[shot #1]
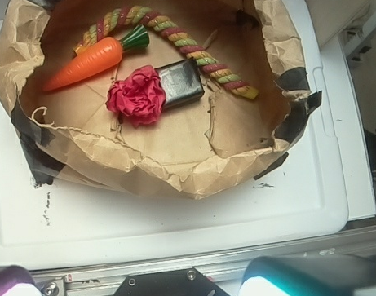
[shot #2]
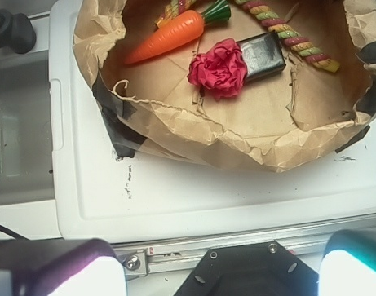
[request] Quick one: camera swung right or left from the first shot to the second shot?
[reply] left
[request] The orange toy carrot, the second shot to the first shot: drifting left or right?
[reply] left
